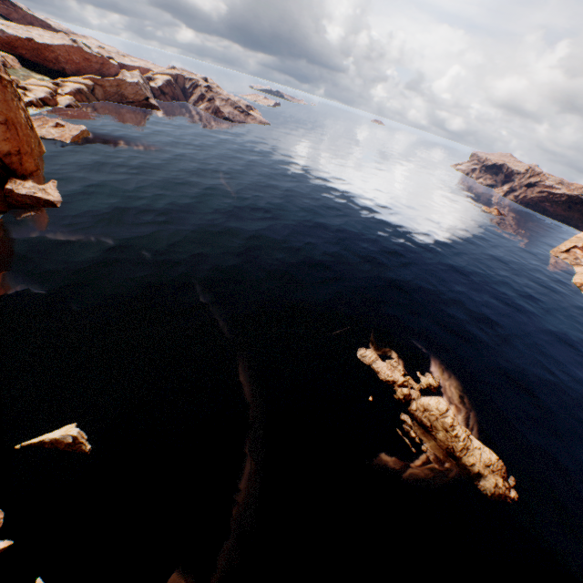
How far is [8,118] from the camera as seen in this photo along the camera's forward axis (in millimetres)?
41594

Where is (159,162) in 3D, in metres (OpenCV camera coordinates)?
(-29.49, -28.88, 65.31)

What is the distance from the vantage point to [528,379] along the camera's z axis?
37688 millimetres

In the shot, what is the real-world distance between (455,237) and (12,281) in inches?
3390

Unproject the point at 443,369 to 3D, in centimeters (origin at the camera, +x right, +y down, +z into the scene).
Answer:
(1831, 940, 3519)

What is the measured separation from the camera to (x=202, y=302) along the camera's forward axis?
3388 cm

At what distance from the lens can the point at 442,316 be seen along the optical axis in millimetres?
44406

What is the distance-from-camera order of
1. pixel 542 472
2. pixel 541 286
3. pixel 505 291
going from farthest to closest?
pixel 541 286, pixel 505 291, pixel 542 472

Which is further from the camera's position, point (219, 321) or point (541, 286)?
point (541, 286)

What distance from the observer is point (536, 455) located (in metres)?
28.7

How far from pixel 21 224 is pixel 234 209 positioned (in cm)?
3074

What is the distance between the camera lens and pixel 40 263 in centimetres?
3238

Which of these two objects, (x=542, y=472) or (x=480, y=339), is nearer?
(x=542, y=472)

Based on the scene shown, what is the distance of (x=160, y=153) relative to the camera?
7019 cm

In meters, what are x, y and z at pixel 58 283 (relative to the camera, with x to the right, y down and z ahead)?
(-24.58, -0.82, 30.78)

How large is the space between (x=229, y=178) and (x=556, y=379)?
69.3 meters

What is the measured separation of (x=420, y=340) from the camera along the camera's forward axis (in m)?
38.5

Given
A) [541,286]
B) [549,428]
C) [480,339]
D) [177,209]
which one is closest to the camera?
[549,428]

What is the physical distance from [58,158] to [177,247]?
1398 inches

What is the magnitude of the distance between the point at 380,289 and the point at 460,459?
25.6 meters

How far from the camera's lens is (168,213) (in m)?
48.2

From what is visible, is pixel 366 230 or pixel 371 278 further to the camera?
pixel 366 230

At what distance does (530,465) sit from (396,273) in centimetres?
3126
